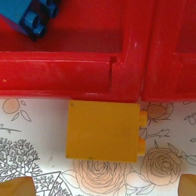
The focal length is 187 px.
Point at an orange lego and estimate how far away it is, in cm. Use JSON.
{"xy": [103, 132], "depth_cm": 9.8}
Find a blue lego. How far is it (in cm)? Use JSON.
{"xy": [22, 14], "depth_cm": 10.1}
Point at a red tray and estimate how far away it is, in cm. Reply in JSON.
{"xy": [46, 76], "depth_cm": 9.5}
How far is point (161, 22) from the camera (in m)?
0.069
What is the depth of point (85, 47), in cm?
13.0
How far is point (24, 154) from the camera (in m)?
0.133
